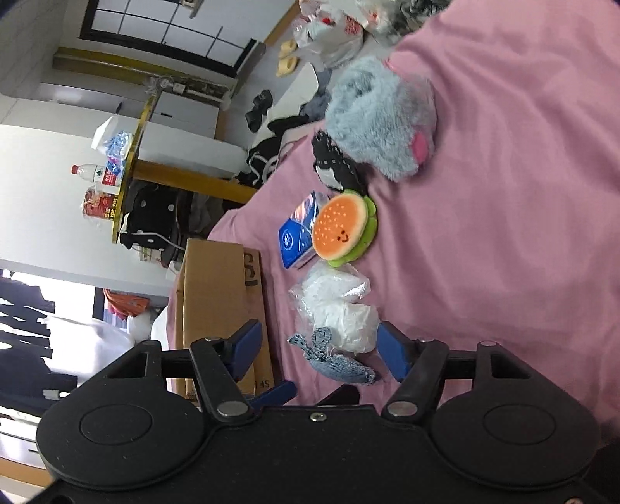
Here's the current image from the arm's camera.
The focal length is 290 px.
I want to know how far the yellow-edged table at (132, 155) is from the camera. approx. 0.64 metres
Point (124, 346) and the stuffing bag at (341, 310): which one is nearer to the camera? the stuffing bag at (341, 310)
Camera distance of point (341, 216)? approx. 0.23 metres
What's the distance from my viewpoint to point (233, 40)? approx. 2.17 metres
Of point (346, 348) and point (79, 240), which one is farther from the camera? point (79, 240)
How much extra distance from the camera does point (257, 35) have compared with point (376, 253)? approx. 1.58 metres
